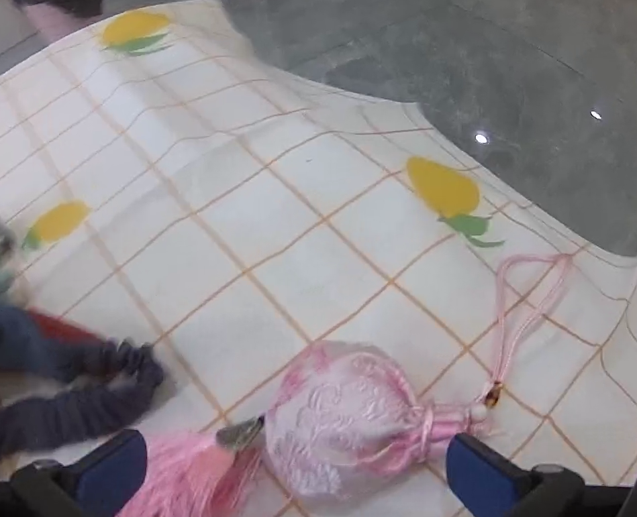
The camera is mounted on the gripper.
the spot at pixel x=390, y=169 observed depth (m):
0.272
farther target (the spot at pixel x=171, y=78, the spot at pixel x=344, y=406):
spot at pixel x=171, y=78
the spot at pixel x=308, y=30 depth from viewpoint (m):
1.090
